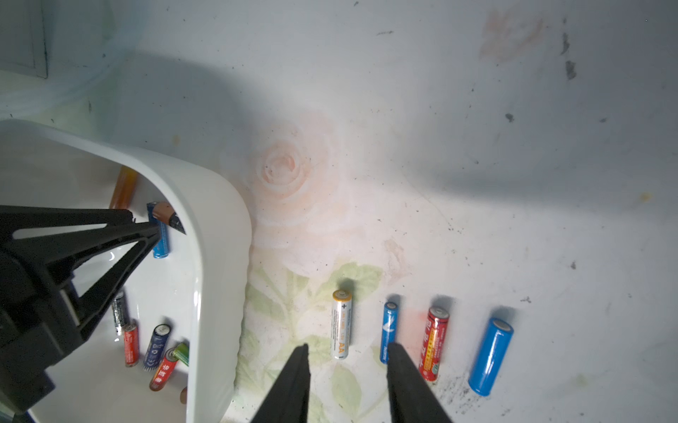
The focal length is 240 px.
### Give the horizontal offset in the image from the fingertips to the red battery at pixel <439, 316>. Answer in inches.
2.6 to the right

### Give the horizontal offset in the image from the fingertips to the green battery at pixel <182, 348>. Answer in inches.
5.9 to the left

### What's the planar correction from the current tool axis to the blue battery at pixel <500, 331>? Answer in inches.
4.0 to the right / 1.6 down

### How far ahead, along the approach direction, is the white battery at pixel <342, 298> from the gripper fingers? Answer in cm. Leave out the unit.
6.6

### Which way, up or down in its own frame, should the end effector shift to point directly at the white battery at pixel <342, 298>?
down

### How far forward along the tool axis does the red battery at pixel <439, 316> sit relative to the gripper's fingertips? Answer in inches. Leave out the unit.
2.1

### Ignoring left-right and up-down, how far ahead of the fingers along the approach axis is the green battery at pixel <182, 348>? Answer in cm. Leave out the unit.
8.4

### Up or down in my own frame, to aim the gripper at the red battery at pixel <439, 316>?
down

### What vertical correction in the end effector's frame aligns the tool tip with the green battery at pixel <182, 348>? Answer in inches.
4.5 down

